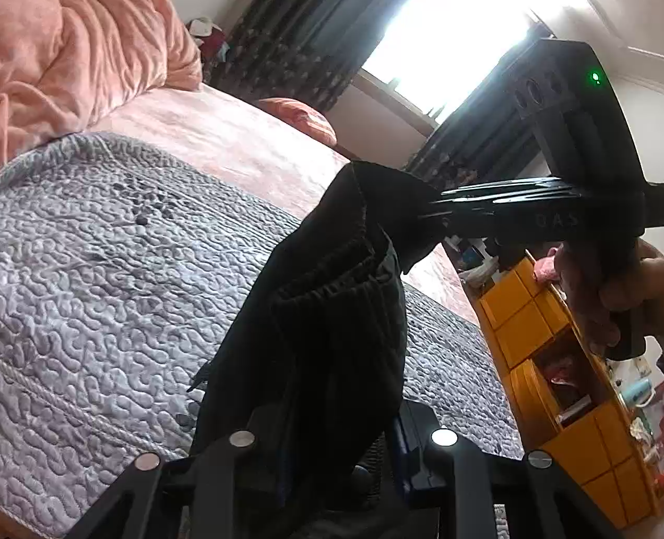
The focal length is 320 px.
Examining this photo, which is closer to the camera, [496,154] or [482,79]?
[482,79]

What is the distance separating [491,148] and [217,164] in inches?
133.48

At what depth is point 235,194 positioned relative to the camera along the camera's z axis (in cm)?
74.2

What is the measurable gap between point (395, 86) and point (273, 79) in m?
1.257

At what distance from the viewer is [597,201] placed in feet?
0.324

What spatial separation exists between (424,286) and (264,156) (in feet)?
2.288

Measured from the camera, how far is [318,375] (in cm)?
9.9

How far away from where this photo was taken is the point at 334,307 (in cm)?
9.3

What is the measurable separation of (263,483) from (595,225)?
6.03 inches

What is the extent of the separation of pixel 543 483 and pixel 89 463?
393 mm

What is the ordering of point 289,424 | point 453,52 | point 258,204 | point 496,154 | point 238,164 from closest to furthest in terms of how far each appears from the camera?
point 289,424 → point 258,204 → point 238,164 → point 453,52 → point 496,154

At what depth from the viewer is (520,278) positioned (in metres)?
2.355

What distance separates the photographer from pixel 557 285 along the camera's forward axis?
204.9 centimetres

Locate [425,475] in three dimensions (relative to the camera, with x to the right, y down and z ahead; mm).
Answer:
(23, 51, 66)

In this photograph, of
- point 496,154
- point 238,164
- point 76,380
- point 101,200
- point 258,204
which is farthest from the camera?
point 496,154

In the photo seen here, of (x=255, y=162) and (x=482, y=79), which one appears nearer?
(x=255, y=162)

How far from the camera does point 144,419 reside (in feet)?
0.985

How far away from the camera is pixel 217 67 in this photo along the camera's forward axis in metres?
2.569

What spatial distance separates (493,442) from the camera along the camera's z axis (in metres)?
0.626

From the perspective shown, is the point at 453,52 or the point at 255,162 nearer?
the point at 255,162

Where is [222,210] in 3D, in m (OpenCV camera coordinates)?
(-0.239, -0.133, 0.667)

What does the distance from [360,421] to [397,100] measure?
3.491 m

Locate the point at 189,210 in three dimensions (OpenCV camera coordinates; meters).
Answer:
(-0.288, -0.123, 0.596)
